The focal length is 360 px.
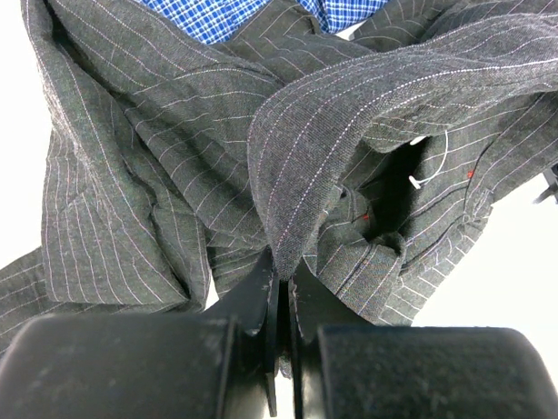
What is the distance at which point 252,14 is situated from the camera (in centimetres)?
28.1

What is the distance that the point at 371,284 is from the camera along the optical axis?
0.592 feet

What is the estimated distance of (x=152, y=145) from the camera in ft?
0.695

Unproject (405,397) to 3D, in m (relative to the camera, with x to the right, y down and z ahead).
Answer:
(0.011, 0.016, 0.029)

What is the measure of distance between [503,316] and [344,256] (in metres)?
0.267

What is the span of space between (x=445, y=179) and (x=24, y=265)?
295 millimetres

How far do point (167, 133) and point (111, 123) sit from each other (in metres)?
0.032

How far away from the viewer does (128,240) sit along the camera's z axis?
0.694 feet

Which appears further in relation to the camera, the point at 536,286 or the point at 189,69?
the point at 536,286

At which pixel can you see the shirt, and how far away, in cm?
[148, 171], 20.9 cm

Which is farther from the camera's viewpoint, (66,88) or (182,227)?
(182,227)

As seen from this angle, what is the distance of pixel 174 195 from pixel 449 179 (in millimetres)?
165

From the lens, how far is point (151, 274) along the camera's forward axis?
0.227m

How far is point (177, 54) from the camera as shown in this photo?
7.26 inches

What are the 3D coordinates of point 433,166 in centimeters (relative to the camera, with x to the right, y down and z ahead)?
(8.5, -2.4, 19.4)

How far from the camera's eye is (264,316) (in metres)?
0.076

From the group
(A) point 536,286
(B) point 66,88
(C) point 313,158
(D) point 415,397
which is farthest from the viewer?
(A) point 536,286

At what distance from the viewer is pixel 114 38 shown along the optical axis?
0.612 feet
